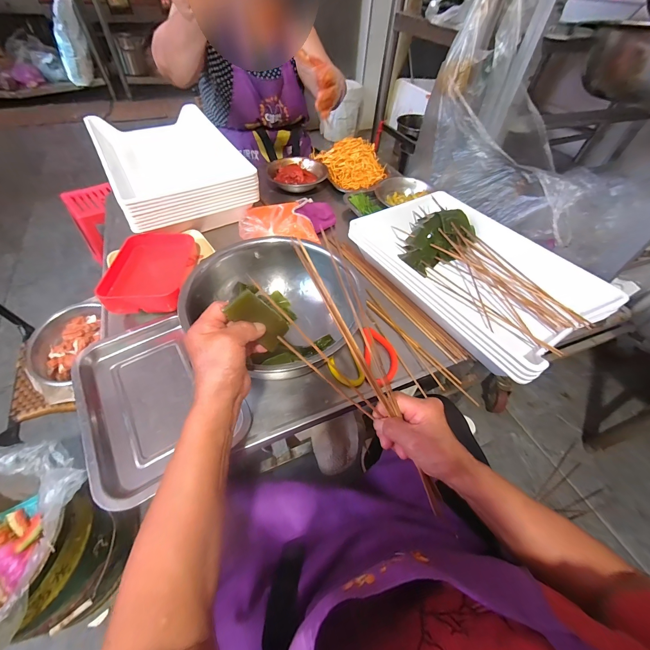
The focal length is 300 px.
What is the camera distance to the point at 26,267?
1.38m

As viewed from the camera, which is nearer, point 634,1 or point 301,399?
point 301,399

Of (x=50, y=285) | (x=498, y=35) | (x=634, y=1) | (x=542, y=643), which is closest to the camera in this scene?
(x=542, y=643)

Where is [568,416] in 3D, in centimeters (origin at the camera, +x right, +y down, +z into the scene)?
(82.4, 31.1, 100.9)

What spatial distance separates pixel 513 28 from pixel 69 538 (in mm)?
1303

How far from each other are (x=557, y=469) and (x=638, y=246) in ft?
2.23

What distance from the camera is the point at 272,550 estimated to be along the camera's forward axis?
420 millimetres

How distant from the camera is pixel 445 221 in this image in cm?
56.2

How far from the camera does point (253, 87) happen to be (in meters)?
0.91

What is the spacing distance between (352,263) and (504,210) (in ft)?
1.49

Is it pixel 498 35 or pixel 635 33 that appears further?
pixel 498 35

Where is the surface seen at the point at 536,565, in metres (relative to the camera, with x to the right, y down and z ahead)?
(0.201, 0.228, 0.283)

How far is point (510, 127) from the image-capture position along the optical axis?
762 millimetres

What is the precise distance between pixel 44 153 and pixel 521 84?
260.1 centimetres

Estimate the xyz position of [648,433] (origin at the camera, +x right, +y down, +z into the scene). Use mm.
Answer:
(1018, 342, 937)

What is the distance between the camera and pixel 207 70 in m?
0.87

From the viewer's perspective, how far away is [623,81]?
21.96 inches

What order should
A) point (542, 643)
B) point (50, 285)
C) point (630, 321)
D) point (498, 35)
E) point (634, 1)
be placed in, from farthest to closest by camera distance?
point (50, 285), point (630, 321), point (634, 1), point (498, 35), point (542, 643)

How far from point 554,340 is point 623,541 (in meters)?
0.75

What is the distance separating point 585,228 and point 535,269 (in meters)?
0.37

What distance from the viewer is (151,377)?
43.6 centimetres

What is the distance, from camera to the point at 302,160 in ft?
2.71

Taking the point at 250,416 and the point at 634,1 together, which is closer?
the point at 250,416
